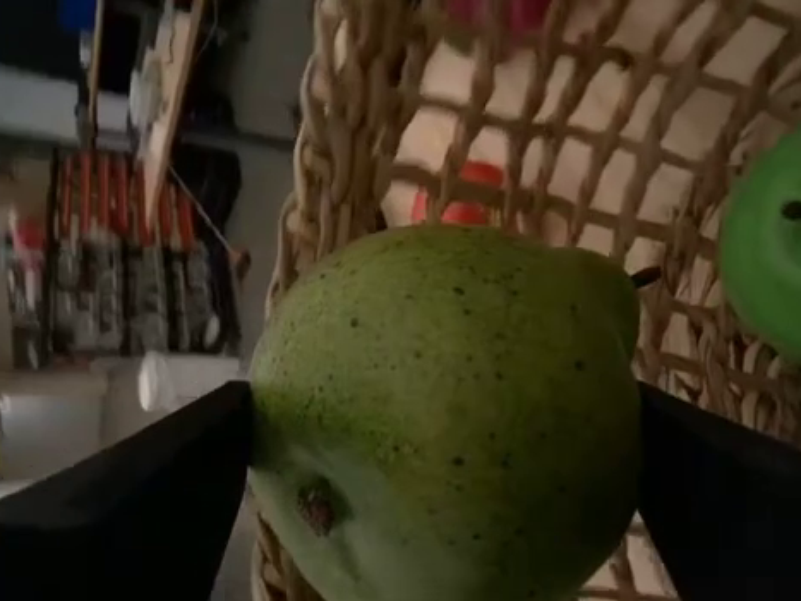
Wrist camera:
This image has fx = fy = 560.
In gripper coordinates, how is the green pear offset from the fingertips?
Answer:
0.3 centimeters to the left, 1.7 centimeters up, 2.7 centimeters back
